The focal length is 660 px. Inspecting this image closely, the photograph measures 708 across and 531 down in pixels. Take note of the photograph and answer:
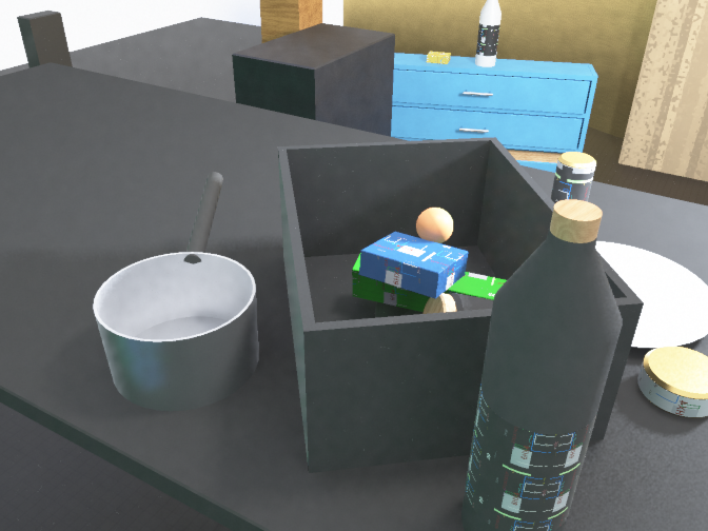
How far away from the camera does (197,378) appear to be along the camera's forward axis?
68.3 centimetres

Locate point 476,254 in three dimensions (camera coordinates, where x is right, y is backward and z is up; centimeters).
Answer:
(18.0, -97.3, 1.6)

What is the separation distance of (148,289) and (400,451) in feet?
1.19

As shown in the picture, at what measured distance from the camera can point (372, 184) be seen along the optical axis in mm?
915

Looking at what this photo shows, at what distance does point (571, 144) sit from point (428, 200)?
70.76 inches

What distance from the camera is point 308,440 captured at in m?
0.61

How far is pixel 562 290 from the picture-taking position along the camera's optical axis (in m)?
0.43

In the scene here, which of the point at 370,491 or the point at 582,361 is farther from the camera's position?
the point at 370,491

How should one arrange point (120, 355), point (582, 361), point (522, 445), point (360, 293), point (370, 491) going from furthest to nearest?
point (360, 293)
point (120, 355)
point (370, 491)
point (522, 445)
point (582, 361)

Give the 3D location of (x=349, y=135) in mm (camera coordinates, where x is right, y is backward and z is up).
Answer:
(-10, -1380, 271)

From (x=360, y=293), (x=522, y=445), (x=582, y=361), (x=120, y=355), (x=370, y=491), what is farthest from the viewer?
(x=360, y=293)

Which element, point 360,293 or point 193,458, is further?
point 360,293

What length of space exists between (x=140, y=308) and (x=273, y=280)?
189 mm

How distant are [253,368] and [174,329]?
129 millimetres

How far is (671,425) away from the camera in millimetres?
690

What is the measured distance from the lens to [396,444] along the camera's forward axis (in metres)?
0.63

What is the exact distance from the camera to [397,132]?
2.63 meters

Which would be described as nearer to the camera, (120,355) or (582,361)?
(582,361)

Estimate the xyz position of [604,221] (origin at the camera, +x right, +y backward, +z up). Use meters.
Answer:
(0.405, -1.070, 0.071)

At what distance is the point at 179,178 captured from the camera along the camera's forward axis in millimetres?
1189

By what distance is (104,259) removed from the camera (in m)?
0.95

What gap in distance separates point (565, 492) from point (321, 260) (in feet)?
1.71

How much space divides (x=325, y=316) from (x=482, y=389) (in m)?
0.36
